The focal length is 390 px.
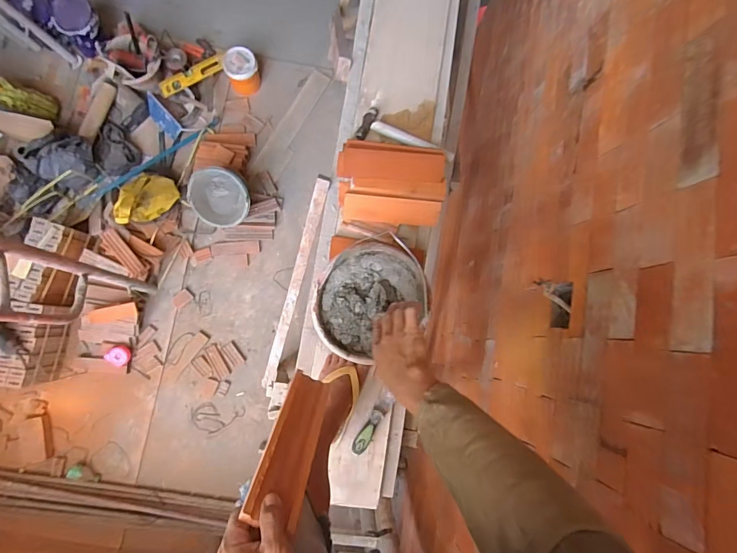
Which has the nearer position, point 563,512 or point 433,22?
point 563,512

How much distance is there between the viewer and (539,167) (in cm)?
102.4

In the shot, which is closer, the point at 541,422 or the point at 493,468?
the point at 493,468

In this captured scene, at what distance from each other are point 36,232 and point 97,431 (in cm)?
91.4

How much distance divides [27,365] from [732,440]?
2.12 metres

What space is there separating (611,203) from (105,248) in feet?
6.46

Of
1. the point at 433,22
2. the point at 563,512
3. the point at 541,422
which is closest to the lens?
the point at 563,512

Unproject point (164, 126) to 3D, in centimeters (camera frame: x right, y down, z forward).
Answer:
(-99.4, -73.2, 190.7)

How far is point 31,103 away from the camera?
1.81 m

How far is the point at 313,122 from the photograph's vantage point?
6.768 feet

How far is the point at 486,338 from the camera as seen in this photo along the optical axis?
3.865ft

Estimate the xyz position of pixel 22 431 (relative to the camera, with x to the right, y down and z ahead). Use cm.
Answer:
(-154.9, 69.3, 171.1)

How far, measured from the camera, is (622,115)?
73.6 cm

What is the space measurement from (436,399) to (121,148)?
2052 mm

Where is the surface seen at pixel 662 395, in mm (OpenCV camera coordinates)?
(407, 164, 553)

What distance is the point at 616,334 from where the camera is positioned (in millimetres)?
659

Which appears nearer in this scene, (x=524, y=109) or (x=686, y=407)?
(x=686, y=407)

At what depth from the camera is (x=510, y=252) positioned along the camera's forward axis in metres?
1.12

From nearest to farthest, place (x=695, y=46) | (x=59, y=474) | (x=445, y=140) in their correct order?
(x=695, y=46) < (x=445, y=140) < (x=59, y=474)

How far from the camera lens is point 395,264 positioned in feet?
2.74

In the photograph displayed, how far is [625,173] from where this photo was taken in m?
0.70

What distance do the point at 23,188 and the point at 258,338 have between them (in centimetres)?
122.4

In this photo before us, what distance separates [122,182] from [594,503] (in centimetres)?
207.8
